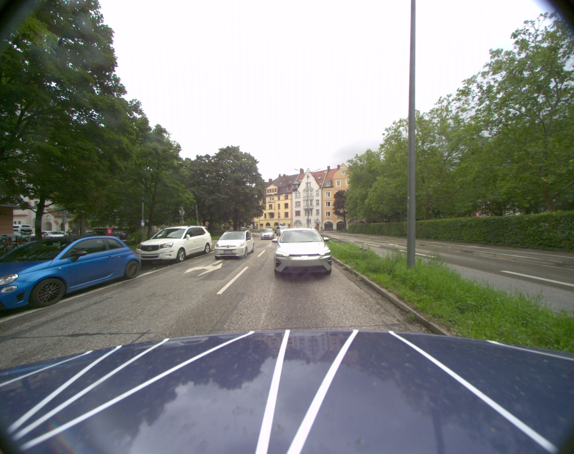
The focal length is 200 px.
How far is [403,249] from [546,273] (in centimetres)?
721

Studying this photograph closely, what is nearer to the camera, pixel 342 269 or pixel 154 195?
pixel 342 269

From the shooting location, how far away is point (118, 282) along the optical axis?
613 centimetres

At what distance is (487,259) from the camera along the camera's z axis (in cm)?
979

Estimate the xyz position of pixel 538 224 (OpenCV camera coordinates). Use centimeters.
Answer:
(1344, -27, 1082)

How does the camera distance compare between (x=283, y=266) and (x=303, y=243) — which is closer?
(x=283, y=266)

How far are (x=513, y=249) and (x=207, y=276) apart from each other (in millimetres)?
16731

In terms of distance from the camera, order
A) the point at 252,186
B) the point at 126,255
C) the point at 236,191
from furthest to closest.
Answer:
the point at 252,186 → the point at 236,191 → the point at 126,255

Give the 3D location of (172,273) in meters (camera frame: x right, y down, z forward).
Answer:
(-4.56, 1.73, 7.93)

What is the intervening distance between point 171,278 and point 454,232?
1989cm

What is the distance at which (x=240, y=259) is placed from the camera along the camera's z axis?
10157 mm

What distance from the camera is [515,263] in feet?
28.9

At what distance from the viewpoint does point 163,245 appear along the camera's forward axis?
29.9 ft

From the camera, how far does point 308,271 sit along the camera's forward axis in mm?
5563

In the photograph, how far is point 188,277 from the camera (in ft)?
23.8

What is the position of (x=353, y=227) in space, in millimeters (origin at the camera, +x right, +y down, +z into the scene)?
(12906, -252, 39531)

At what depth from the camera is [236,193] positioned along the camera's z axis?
126 feet

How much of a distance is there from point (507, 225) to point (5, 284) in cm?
2056

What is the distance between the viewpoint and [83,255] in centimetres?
632

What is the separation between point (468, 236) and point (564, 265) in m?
7.86

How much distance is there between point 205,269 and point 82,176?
6332 mm

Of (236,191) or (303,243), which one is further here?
(236,191)

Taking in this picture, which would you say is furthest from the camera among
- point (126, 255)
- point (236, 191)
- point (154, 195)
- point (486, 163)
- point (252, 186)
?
point (252, 186)
